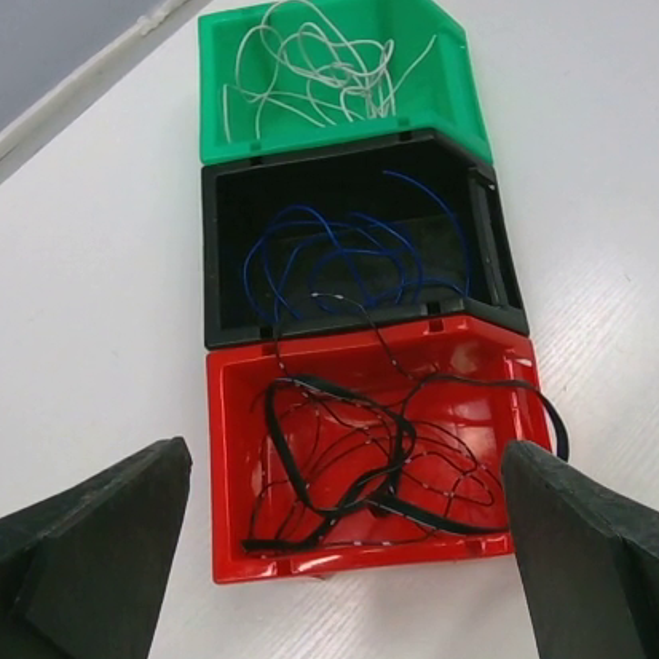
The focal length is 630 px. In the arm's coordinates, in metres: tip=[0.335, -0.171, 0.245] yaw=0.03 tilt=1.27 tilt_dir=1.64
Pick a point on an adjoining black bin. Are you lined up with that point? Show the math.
Adjoining black bin: pixel (340, 181)
Where the gripper would land if lowered vertically: (402, 537)
Gap right in the image: about -0.032 m
Gap up in the image: about 0.218 m
Image right, in the arm's axes = (cos(yaw), sin(yaw)) = (cos(0.03), sin(0.03)) = (1.000, 0.030)
Image up, in the arm's axes = (-sin(yaw), cos(yaw)) = (-0.030, 1.000)
Move = gap right * image right + gap up * image up = -0.032 * (1.000, 0.030) + 0.218 * (-0.030, 1.000) = (-0.039, 0.217) m
Goal = tip + move = (0.335, -0.171) + (-0.039, 0.217) = (0.296, 0.046) m
Distance to move = sqrt((-0.039)^2 + 0.217^2) = 0.220 m
Lined up (within 0.02 m)? 0.220 >= 0.02, so no
